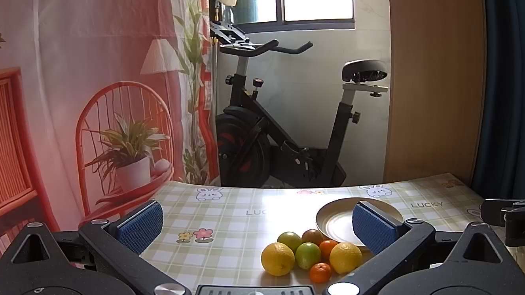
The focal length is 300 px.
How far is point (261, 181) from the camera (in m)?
1.566
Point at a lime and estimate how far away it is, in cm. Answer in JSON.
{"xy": [307, 254], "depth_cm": 46.0}
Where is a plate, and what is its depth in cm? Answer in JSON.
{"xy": [333, 219], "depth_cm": 60.8}
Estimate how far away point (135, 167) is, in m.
0.843
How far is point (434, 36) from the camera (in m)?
0.713
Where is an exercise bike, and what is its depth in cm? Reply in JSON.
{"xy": [256, 149], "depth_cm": 150.4}
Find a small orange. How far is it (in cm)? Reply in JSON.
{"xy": [326, 246], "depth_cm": 48.4}
